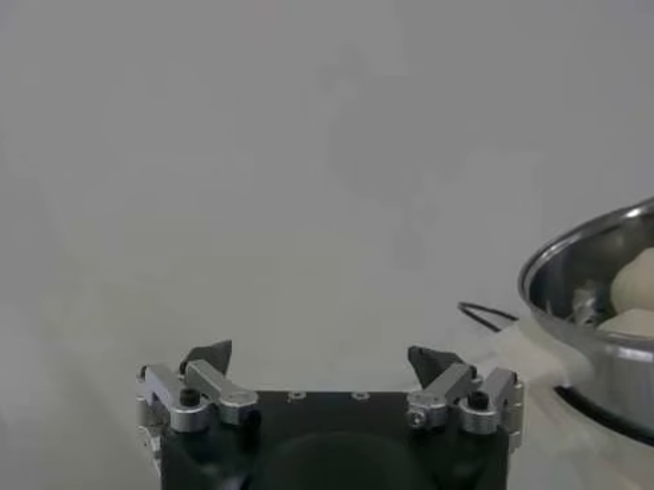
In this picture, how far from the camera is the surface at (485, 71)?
About 62.2 cm from the camera.

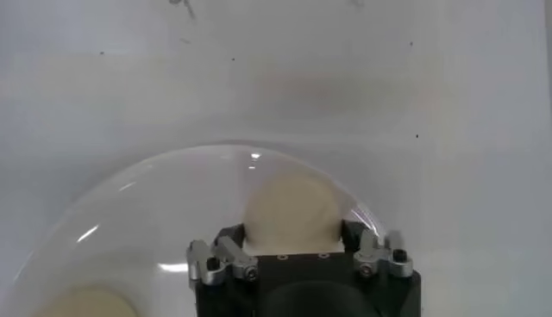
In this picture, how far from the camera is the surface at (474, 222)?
About 27.5 cm from the camera.

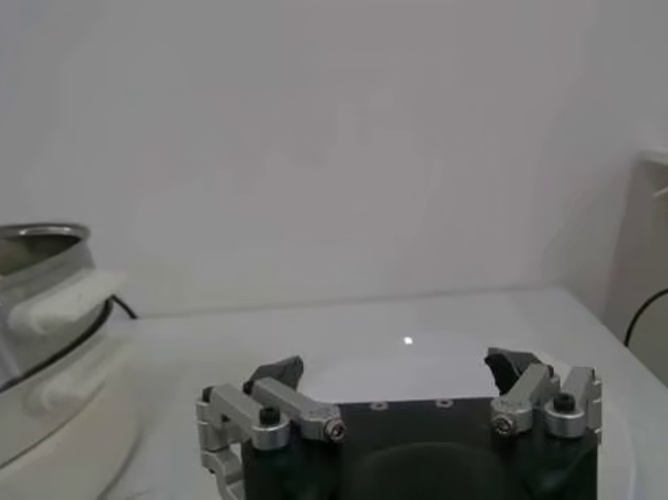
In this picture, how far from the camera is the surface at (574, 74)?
About 59.9 cm from the camera.

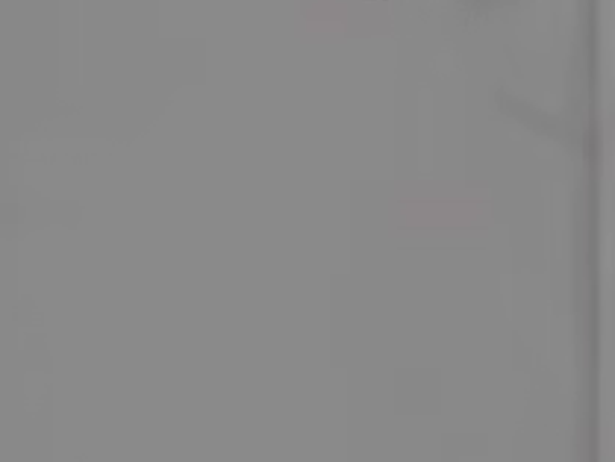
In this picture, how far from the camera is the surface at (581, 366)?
About 50.0 cm from the camera.

